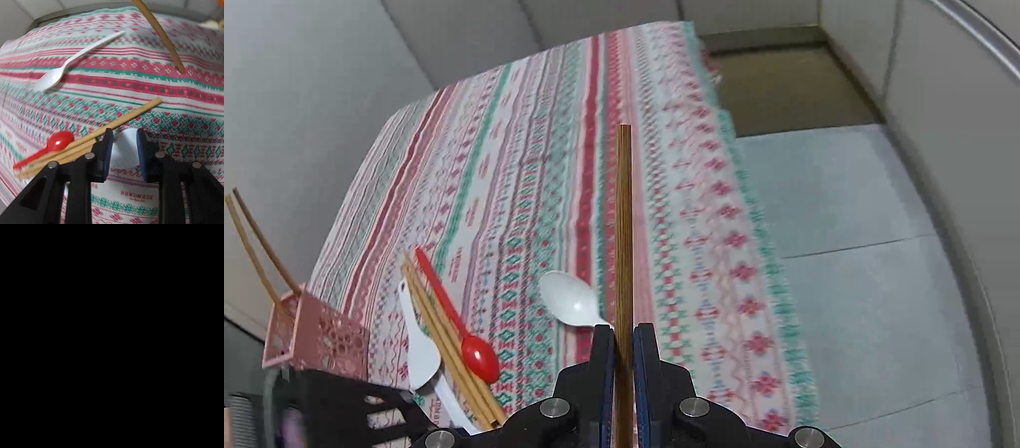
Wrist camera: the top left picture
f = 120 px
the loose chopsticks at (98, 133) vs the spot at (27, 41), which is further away spot at (27, 41)
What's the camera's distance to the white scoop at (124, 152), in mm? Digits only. 138
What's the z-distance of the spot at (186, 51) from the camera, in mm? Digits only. 140
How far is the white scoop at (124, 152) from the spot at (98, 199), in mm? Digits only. 81
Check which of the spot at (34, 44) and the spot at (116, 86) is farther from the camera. spot at (34, 44)
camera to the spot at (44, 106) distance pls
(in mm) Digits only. 188
